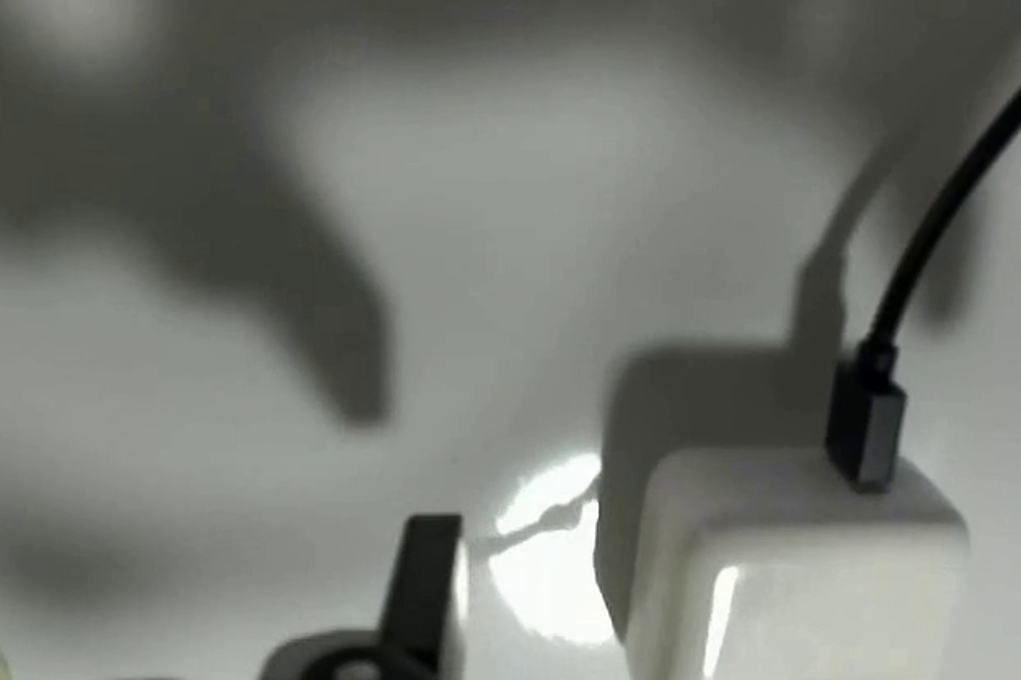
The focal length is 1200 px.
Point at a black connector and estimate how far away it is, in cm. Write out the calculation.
Pixel: (861, 442)
Opposite edges: (855, 489), (876, 343)
Span in pixels = √((876 − 855)² + (489 − 343)²) = 148 px
Actual span ≈ 2.1 cm
Distance = focal length × actual span / span in pixels = 1200 × 2.1 / 148 = 17.0 cm
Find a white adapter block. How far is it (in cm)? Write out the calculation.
Pixel: (796, 573)
Opposite edges: (633, 588), (946, 632)
Span in pixels = √((946 − 633)² + (632 − 588)²) = 316 px
Actual span ≈ 4.6 cm
Distance = focal length × actual span / span in pixels = 1200 × 4.6 / 316 = 17.5 cm
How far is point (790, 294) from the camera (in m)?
0.18
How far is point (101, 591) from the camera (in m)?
0.19
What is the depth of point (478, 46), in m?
0.16
